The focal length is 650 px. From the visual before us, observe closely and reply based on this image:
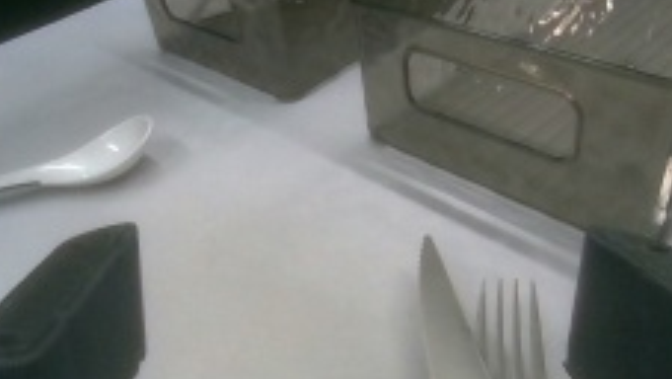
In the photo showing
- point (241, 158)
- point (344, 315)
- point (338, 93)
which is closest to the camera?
point (344, 315)

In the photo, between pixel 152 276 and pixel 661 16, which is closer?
pixel 152 276

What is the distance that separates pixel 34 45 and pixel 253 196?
0.298 metres

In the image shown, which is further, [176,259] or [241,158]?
[241,158]

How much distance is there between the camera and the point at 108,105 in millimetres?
409

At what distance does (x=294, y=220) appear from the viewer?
29.7 centimetres

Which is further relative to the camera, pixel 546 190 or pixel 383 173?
pixel 383 173

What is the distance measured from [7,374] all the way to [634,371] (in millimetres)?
78

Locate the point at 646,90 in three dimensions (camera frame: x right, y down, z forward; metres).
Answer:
(0.099, -0.032, 0.213)

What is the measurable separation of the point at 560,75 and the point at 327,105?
165 millimetres

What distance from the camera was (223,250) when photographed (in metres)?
0.286

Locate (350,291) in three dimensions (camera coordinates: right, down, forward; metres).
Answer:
(0.006, 0.041, 0.257)

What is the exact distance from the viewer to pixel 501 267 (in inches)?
10.18

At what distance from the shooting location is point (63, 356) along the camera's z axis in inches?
2.65

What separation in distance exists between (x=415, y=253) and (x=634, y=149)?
9.1 cm

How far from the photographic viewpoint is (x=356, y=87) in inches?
15.24

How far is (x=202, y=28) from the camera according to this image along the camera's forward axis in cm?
40.5

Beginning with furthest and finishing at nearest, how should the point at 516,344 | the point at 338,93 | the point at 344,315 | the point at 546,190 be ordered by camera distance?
the point at 338,93
the point at 546,190
the point at 344,315
the point at 516,344

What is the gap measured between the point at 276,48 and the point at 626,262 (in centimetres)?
29.6

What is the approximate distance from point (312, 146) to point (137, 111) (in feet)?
0.419

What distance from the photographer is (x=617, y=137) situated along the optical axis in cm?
23.0

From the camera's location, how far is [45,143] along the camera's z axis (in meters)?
0.380

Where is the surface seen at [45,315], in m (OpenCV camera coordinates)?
(-0.032, 0.014, 0.069)
